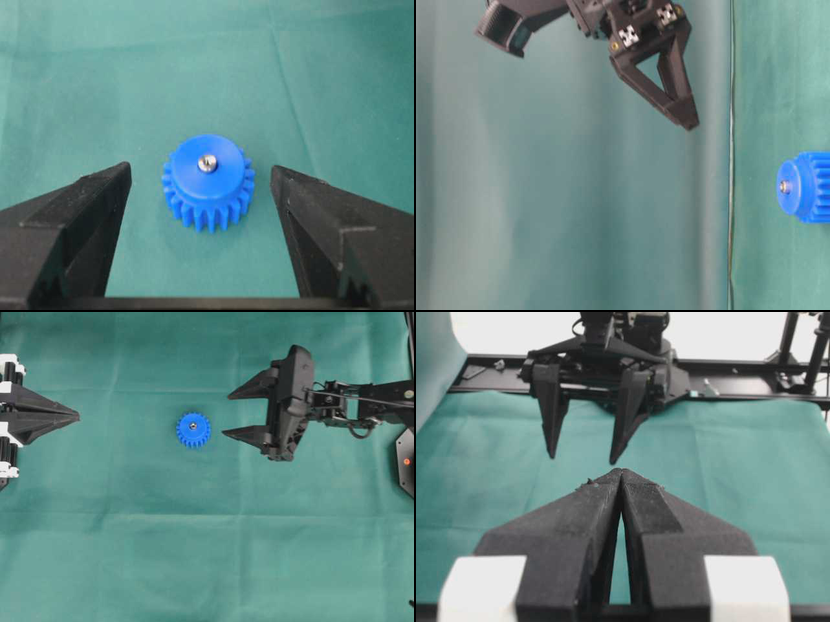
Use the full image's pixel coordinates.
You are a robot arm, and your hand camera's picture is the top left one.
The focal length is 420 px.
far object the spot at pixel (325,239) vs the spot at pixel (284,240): The spot at pixel (284,240)
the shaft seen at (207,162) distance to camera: 0.278 metres
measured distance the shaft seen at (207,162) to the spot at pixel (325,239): 0.171 metres
